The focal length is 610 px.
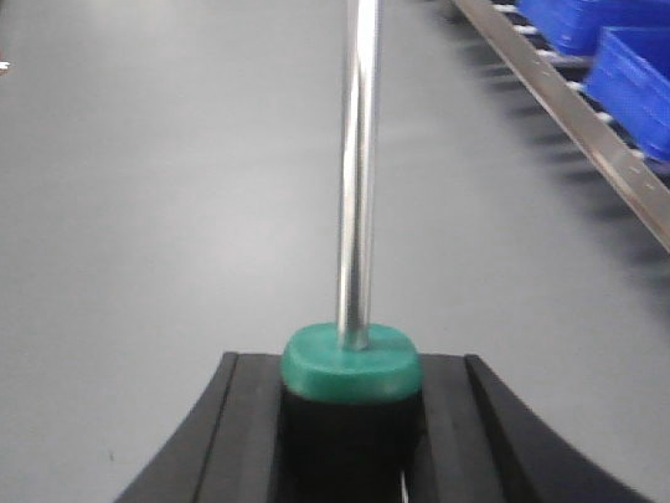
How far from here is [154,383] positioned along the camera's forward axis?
1401 millimetres

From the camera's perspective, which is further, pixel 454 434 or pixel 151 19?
pixel 151 19

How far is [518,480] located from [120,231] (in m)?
1.76

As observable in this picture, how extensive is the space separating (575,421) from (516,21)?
1197 mm

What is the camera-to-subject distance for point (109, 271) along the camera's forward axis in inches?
64.22

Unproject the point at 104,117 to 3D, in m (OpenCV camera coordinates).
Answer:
(-0.775, -0.454, 2.101)

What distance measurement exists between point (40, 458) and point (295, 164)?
1052 mm

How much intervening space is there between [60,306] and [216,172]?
1.969 ft

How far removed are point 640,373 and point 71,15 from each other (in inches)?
98.75

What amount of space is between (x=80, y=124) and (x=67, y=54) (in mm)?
494

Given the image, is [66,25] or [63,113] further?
[66,25]

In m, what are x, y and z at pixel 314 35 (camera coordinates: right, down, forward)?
(-0.083, -0.881, 2.490)

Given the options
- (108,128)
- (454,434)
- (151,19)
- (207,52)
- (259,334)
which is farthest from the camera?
(151,19)

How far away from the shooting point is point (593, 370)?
1395mm

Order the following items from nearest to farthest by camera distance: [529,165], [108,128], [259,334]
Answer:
[259,334], [529,165], [108,128]

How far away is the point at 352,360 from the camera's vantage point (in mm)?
108

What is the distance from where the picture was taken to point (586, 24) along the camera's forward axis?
1.62m

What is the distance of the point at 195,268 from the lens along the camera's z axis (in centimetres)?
162.9

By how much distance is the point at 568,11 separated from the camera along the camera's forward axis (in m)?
1.63

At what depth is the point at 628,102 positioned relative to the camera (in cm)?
139.8

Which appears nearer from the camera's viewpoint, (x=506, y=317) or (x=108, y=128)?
(x=506, y=317)

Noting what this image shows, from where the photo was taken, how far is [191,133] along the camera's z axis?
2.03 meters

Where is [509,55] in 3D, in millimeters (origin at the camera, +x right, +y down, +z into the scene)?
(506, -570, 1763)
